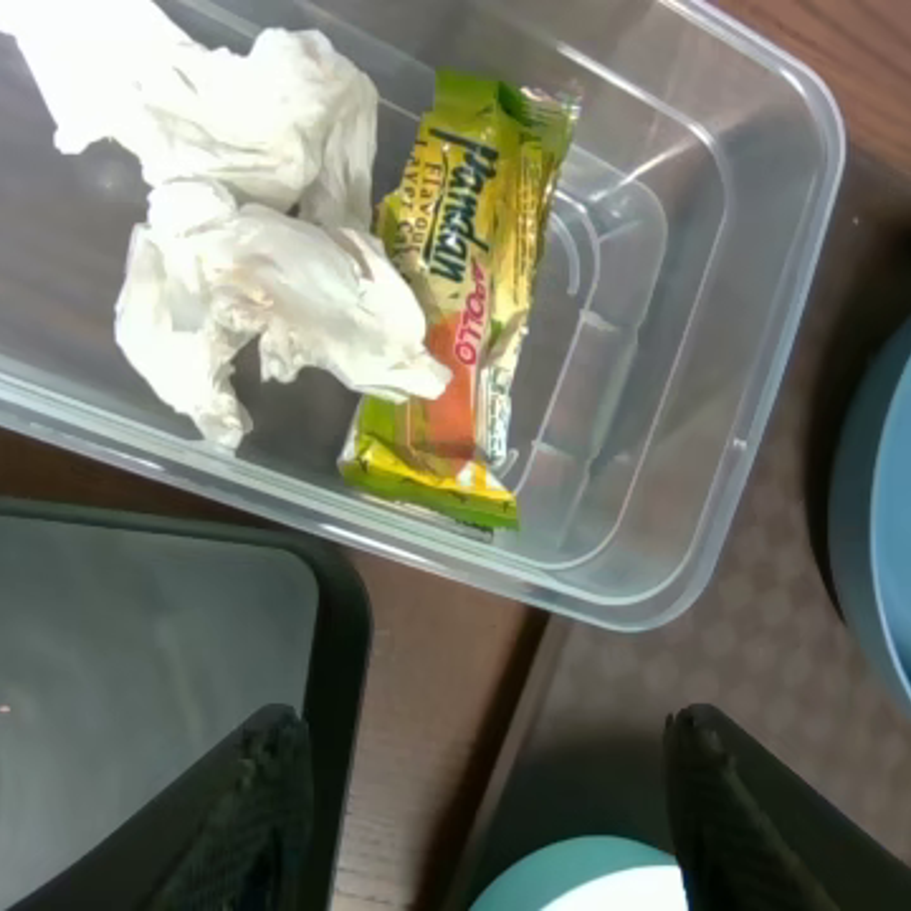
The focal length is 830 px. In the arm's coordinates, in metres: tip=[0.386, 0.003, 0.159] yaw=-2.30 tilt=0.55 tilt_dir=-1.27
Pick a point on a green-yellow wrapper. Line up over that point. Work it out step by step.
Green-yellow wrapper: pixel (461, 223)
Where the gripper would land: (315, 570)
Gap right in the image ≈ 0.037 m
Gap up in the image ≈ 0.101 m
Image right, in the arm's axes = (cos(yaw), sin(yaw)) = (cos(-2.30), sin(-2.30)) = (-0.666, -0.746)
Image up, in the arm's axes = (-sin(yaw), cos(yaw)) = (0.746, -0.666)
Move = gap right × image right + gap up × image up = 0.037 × (-0.666, -0.746) + 0.101 × (0.746, -0.666) = (0.051, -0.095) m
Goal = tip + move = (0.386, 0.003) + (0.051, -0.095) = (0.437, -0.092) m
Length of the move = √(0.051² + (-0.095)²) = 0.108 m
Lined up before the move (within 0.02 m)? 0.108 ≥ 0.02, so no
